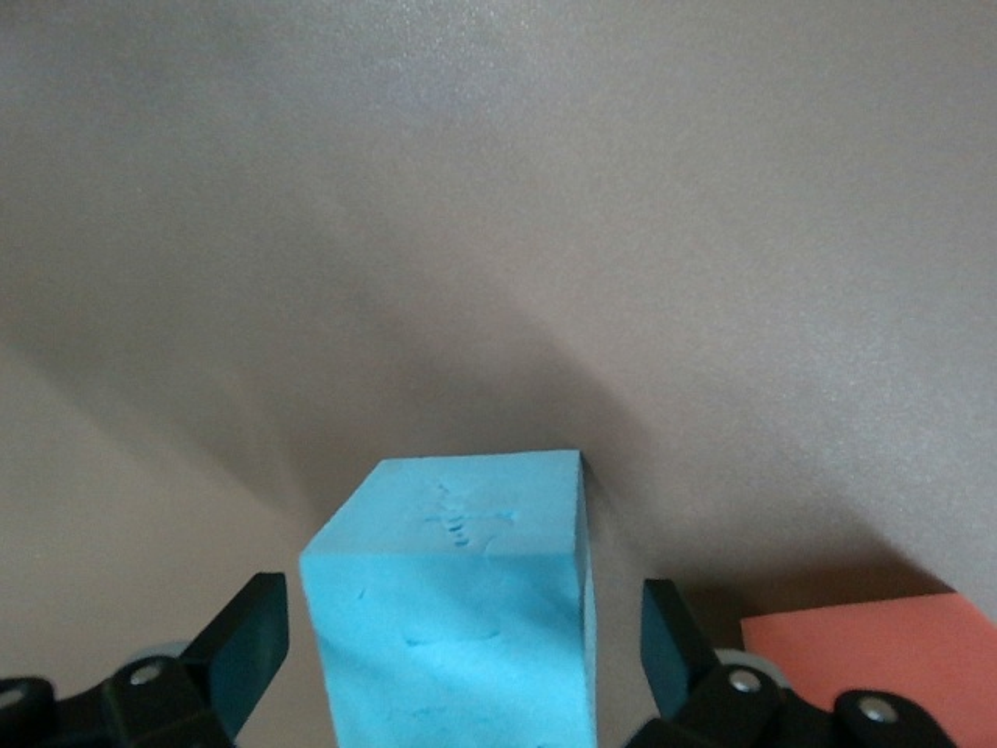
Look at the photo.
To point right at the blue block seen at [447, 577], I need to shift 0.00 m to the left and 0.02 m up.
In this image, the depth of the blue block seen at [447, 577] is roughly 0.13 m.
